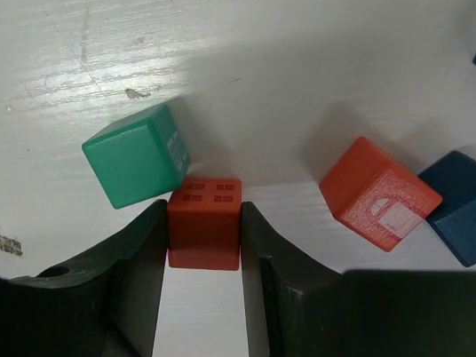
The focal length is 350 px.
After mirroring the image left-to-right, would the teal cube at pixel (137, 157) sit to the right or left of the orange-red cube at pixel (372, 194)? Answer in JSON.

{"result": "right"}

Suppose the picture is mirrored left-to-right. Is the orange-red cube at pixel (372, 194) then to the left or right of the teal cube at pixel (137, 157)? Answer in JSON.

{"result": "left"}

